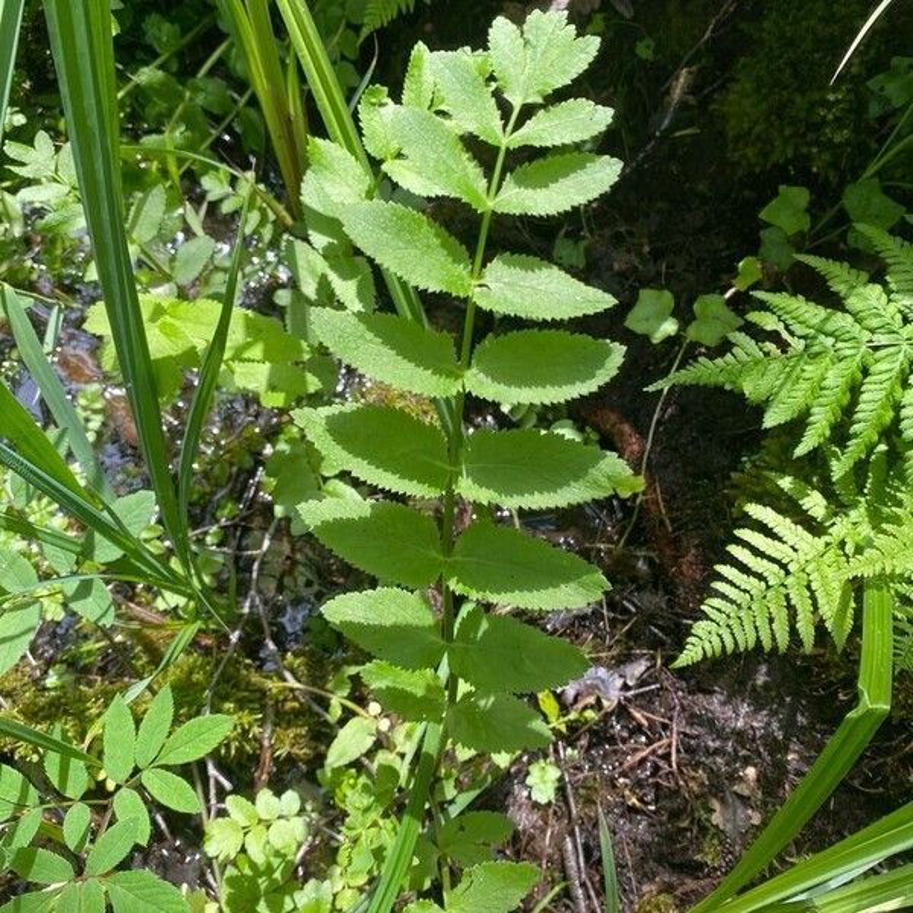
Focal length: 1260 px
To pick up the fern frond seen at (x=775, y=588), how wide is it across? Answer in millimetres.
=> 46
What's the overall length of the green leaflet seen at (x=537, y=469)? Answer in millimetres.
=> 42
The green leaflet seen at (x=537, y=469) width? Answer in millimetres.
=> 19
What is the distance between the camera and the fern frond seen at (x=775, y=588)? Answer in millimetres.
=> 390
